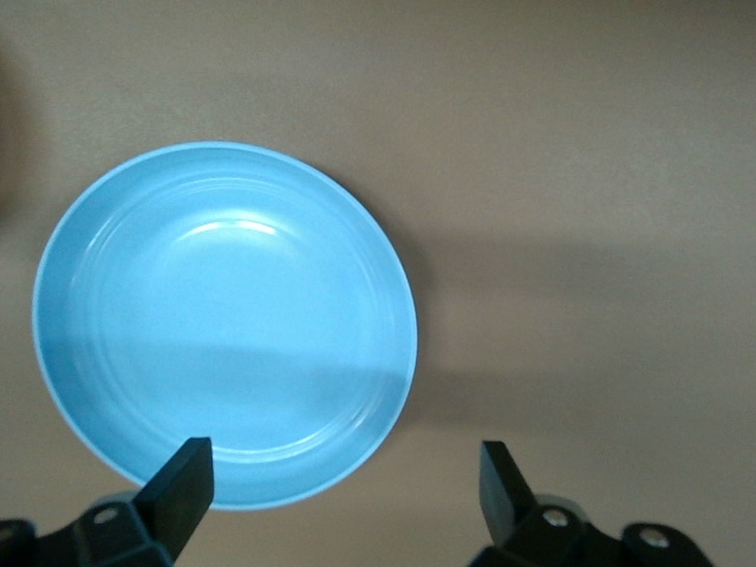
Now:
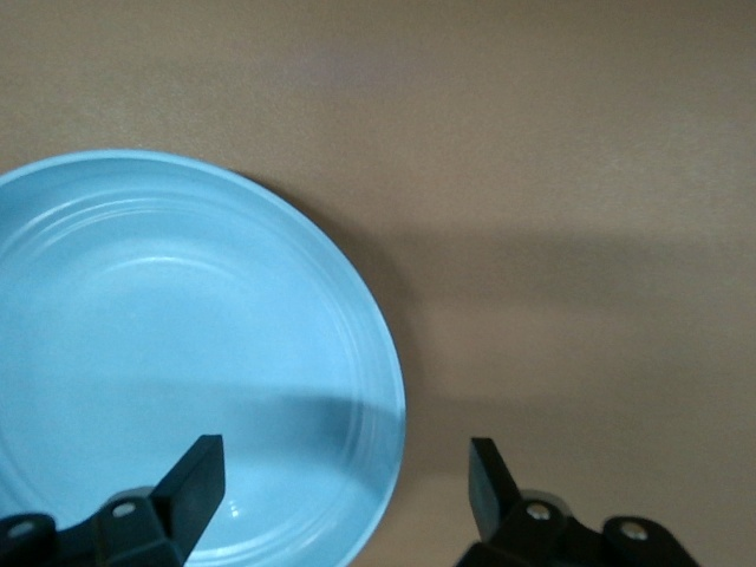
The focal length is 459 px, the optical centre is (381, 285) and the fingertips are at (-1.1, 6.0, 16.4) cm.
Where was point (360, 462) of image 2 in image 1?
[370, 409]
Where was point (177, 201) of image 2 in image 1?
[249, 180]
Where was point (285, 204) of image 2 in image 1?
[335, 185]
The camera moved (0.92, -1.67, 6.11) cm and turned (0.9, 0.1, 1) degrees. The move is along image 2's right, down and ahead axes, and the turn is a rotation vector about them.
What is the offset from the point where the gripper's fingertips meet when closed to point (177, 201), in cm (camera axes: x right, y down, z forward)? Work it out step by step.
In image 1: (249, 180)
Lens distortion: small
Without the rotation = (249, 180) rotated by (-0.9, -0.1, -1) degrees = (247, 190)
Parallax in x = 247 - 177 = 70 px
Pixels from centre = 247 - 381 = -134 px
Depth = (focal length · move right - pixels from centre · move ahead) / parallax = (459 · 0.92 - (-134) · 6.11) / 70 = (422.28 - (-818.74)) / 70 = 1241.02 / 70 = 17.7 cm
Right of the camera = (x - centre x) · depth / focal length = (177 - 381) · 17.7 / 459 = -7.9 cm
Down from the camera = (y - centre y) · depth / focal length = (201 - 285) · 17.7 / 459 = -3.2 cm
From the fingertips = (right, down, depth) - fingertips = (-7.9, -3.2, 17.7) - (-1.1, 6.0, 16.4) = (-6.8, -9.2, 1.3) cm
Would closing now pinch that exact spot? no
